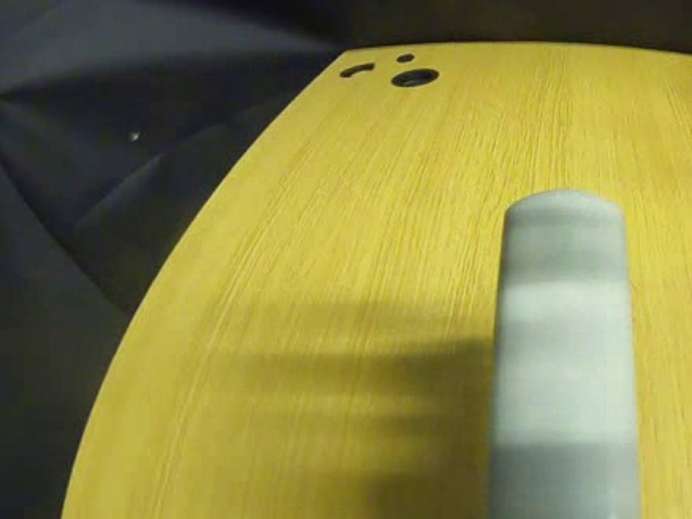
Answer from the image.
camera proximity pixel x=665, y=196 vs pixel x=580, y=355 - Pixel x=580, y=355.
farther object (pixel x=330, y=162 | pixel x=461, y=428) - Pixel x=330, y=162.
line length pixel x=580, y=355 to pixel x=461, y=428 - 9.9 cm.
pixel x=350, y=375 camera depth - 23.6 cm.
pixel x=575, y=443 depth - 10.2 cm.
